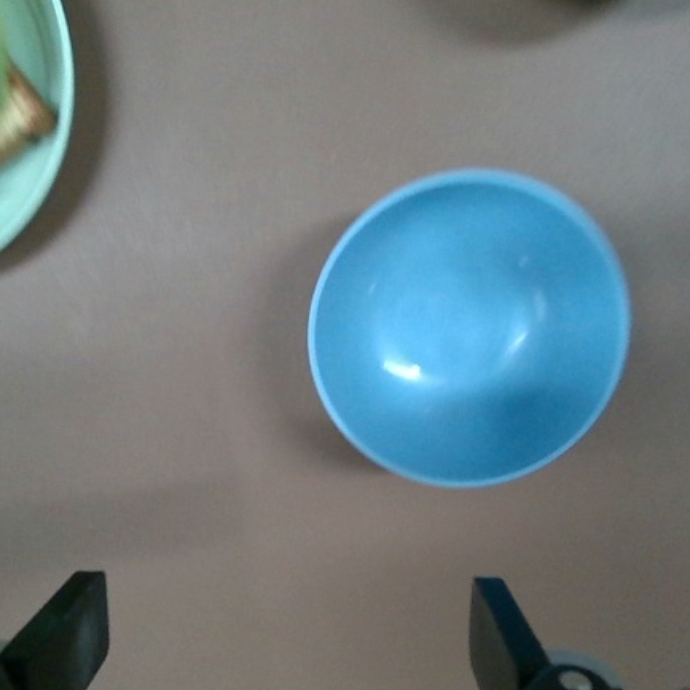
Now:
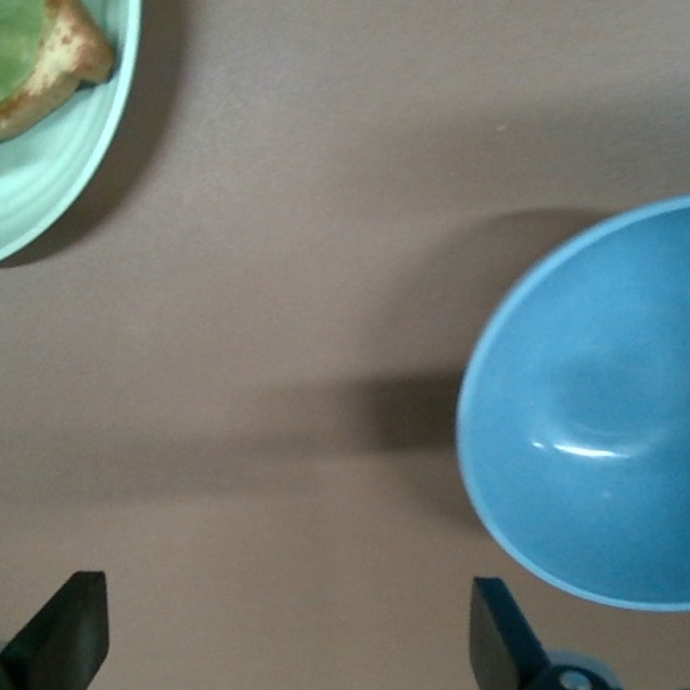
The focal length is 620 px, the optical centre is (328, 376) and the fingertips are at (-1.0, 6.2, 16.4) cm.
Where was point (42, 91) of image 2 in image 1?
[3, 142]
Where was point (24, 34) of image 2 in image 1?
out of view
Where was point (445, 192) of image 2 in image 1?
[298, 201]
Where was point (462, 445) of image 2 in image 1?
[311, 364]
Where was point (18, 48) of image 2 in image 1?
out of view
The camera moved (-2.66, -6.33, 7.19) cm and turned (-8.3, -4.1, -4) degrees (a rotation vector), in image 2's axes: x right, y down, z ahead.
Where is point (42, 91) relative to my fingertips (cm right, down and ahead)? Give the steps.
In image 1: (3, 142)
Lens distortion: small
With the camera's turn undone = (3, 142) rotated by (8.3, 4.1, 4) degrees = (58, 21)
Parallax in y = 21 - 91 = -70 px
Pixels from centre = 21 - 376 = -355 px
Depth = (focal length * move down - pixels from centre * move ahead) / parallax = (620 * (-6.33) - (-355) * 7.19) / (-70) = (-3924.6 - (-2552.45)) / (-70) = -1372.15 / (-70) = 19.6 cm
Right of the camera ≈ -9.2 cm
Down from the camera ≈ -9.1 cm
From the fingertips = (right, down, depth) - fingertips = (-9.2, -9.1, 19.6) - (-1.0, 6.2, 16.4) = (-8.2, -15.3, 3.2) cm
If I closed now, would that point be between the fingertips? no
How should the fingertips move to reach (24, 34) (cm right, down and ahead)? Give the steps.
In image 1: out of view, so can't triangulate
Depth ≈ 18.6 cm
Right of the camera ≈ -9.2 cm
Down from the camera ≈ -10.4 cm
From the fingertips = (right, down, depth) - fingertips = (-9.2, -10.4, 18.6) - (-1.0, 6.2, 16.4) = (-8.2, -16.6, 2.2) cm
If I closed now, would that point be between the fingertips? no
